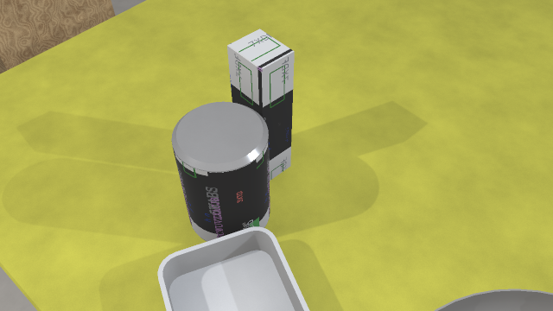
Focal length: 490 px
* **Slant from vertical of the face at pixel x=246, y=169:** 1 degree
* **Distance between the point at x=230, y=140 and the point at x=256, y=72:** 5.8 cm
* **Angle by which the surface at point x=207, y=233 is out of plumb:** 0 degrees
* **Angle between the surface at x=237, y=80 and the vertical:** 0 degrees
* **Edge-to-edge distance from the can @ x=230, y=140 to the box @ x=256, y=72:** 1.0 cm
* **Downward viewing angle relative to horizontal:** 48 degrees
